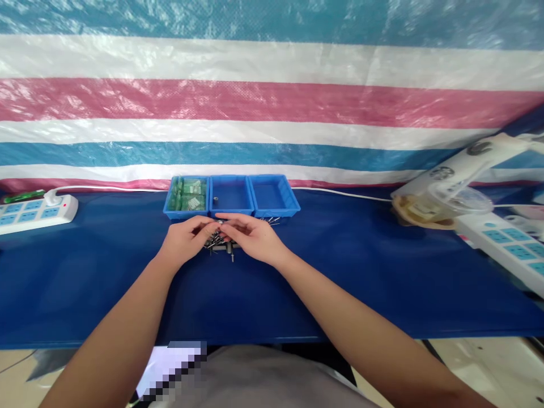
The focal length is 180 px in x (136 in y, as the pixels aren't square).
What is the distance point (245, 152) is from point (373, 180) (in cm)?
35.0

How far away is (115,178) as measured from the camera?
0.354 meters

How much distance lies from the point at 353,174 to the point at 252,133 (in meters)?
0.293

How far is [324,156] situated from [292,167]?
7.4 cm

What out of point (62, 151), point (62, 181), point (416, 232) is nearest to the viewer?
point (62, 151)

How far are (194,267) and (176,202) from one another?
0.189 m

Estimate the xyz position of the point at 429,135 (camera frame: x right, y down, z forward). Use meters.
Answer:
(0.285, -0.174, 0.444)

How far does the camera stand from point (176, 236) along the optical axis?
265 mm

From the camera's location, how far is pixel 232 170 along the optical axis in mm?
450

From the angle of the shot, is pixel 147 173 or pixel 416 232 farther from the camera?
pixel 416 232

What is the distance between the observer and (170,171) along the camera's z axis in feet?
1.313

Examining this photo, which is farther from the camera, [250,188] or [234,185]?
[234,185]

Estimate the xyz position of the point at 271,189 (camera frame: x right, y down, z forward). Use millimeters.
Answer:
(-6, -57, 558)

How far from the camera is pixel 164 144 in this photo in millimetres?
329

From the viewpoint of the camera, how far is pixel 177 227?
272mm

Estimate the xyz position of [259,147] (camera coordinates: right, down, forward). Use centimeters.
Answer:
(-3.0, -16.5, 40.2)

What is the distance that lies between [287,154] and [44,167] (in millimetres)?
584

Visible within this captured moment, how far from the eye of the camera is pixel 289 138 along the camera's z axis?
0.399 metres

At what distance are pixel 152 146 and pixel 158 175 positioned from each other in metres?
0.104

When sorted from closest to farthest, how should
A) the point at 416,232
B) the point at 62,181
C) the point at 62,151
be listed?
1. the point at 62,151
2. the point at 62,181
3. the point at 416,232

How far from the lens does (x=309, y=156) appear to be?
0.454m

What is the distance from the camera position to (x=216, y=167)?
1.417ft

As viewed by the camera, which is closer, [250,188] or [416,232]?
[250,188]
